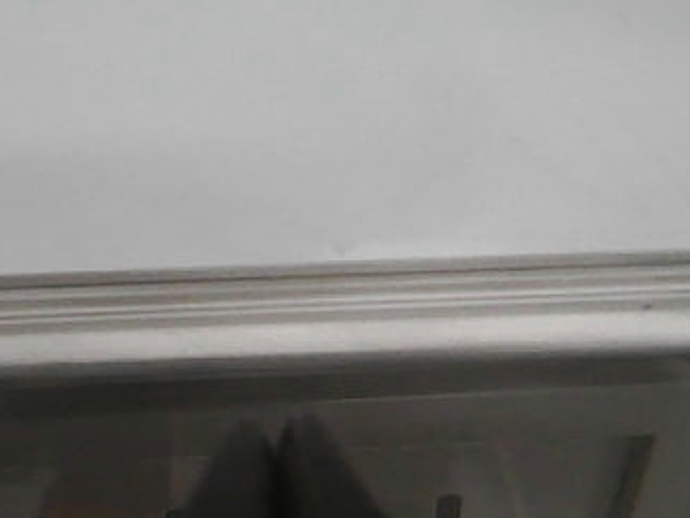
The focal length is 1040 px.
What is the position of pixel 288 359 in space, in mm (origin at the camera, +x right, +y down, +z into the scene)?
(-11, 19, 199)

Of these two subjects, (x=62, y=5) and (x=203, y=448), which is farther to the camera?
(x=203, y=448)

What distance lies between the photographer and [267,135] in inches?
7.94

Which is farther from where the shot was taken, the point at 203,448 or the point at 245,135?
the point at 203,448

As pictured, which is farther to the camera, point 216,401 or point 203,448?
point 203,448

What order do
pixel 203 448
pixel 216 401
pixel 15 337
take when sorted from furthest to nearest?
1. pixel 203 448
2. pixel 216 401
3. pixel 15 337

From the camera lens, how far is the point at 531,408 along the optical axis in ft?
0.828

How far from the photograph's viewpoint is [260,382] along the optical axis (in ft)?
0.675

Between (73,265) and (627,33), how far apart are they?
0.384 ft

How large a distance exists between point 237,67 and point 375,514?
4.97 inches

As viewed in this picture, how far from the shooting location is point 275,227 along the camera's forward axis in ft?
0.659

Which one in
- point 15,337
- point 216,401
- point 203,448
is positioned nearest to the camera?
point 15,337

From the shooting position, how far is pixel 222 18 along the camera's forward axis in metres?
0.202

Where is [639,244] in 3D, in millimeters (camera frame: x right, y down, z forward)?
(57, -3, 205)

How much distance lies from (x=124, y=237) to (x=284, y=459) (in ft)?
0.345

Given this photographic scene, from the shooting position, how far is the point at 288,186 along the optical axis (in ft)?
0.661

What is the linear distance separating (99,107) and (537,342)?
9.5 cm

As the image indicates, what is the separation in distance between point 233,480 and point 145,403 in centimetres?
13.2

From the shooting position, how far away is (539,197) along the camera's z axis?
0.205 m

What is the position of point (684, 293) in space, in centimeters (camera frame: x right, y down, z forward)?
(6.4, 0.6, 20.3)

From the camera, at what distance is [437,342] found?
20.0 cm

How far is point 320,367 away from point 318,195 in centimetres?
3.3

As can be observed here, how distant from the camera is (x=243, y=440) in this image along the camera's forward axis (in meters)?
0.109
